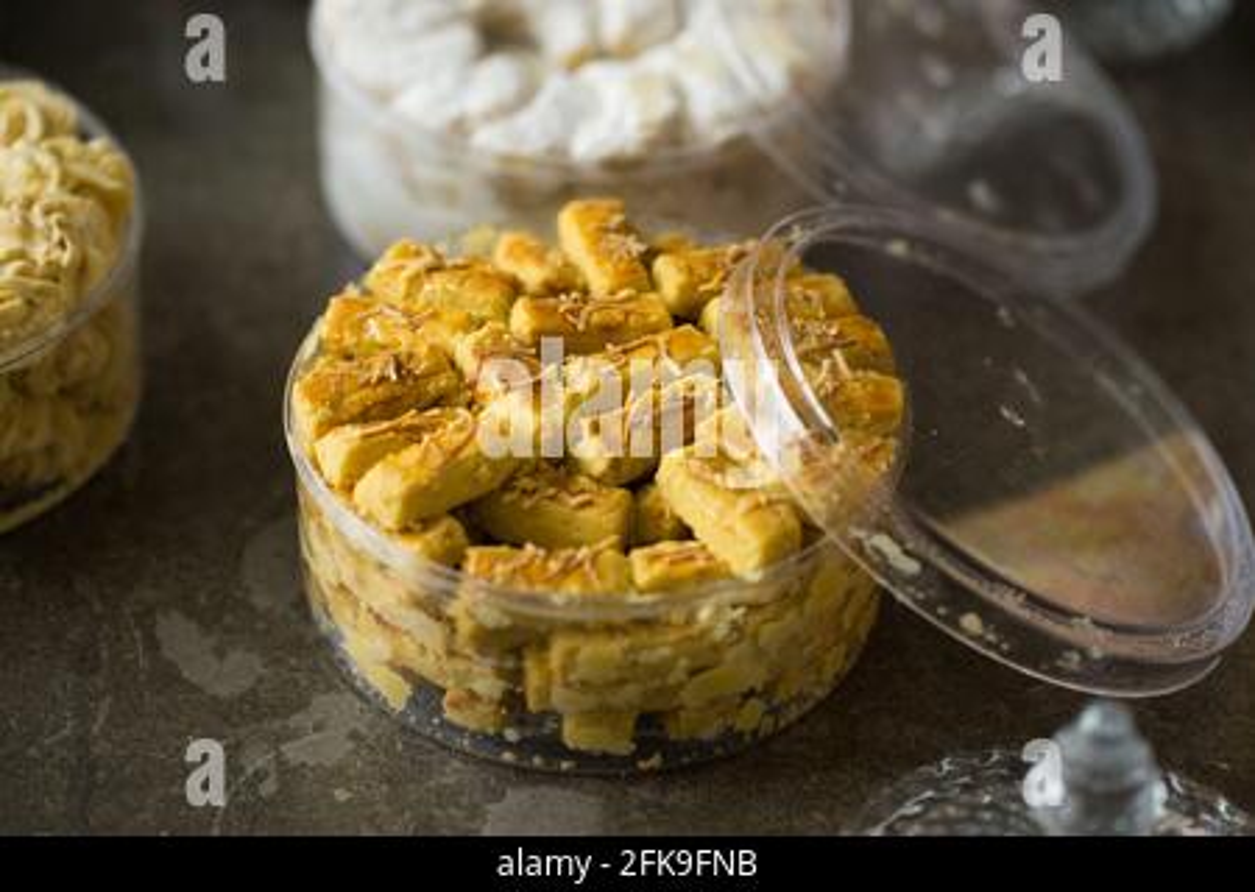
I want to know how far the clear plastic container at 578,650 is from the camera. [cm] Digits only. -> 70.0
